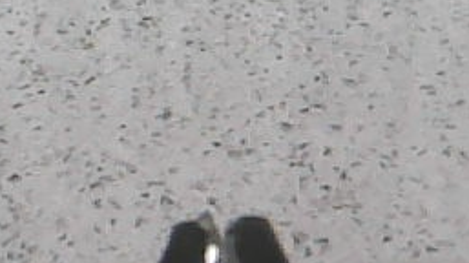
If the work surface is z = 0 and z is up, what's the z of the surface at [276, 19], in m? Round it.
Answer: 0.00 metres
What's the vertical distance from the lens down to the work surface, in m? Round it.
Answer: 0.13 metres
